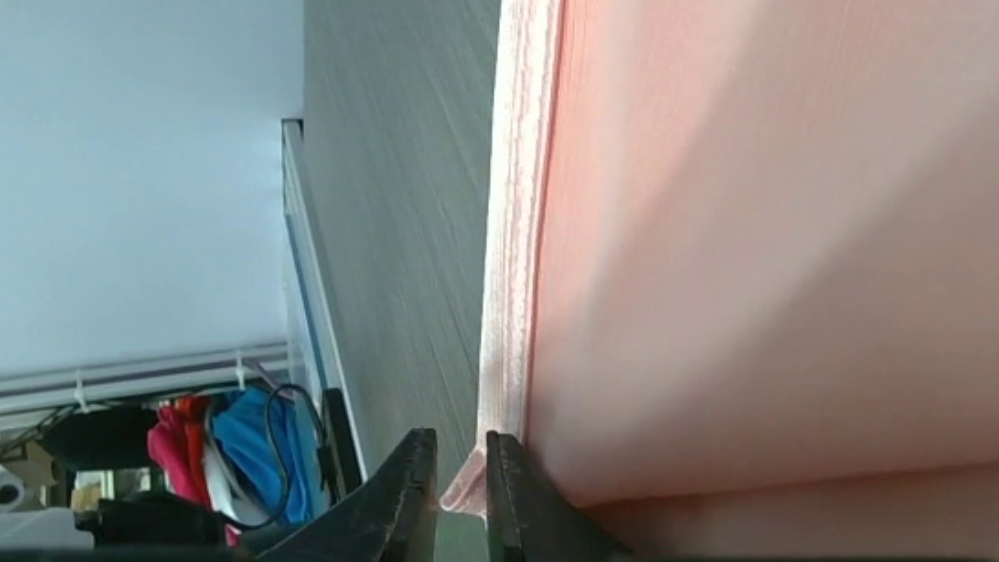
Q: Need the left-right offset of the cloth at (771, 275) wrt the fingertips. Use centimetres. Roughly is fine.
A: 4 centimetres to the right
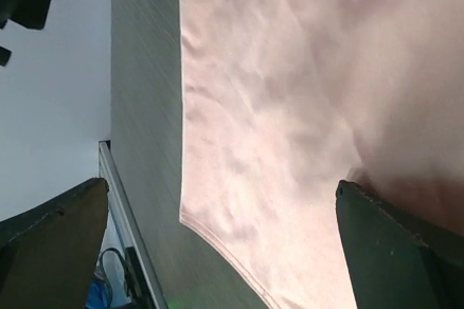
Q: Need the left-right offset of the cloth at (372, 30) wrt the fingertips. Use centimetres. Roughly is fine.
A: 5 centimetres to the right
